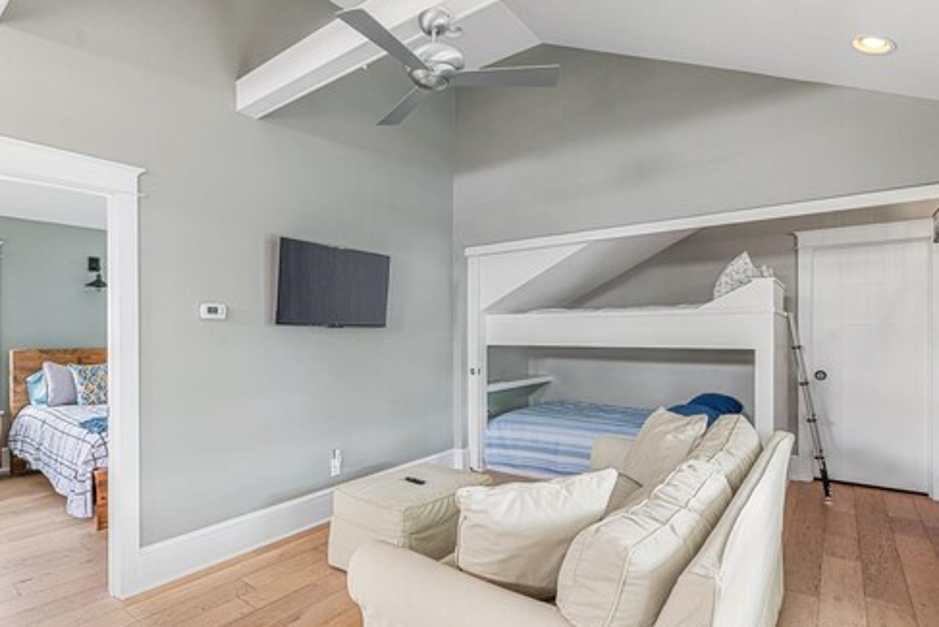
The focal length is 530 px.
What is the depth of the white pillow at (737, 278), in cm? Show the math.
Edge pixels: (712, 292), (757, 268)
Physical span ≈ 35.3 cm
Span in pixels = sqrt((757 - 712)^2 + (292 - 268)^2) = 51 px
Depth = focal length * physical span / span in pixels = 530 * 35.3 / 51 = 366.8 cm
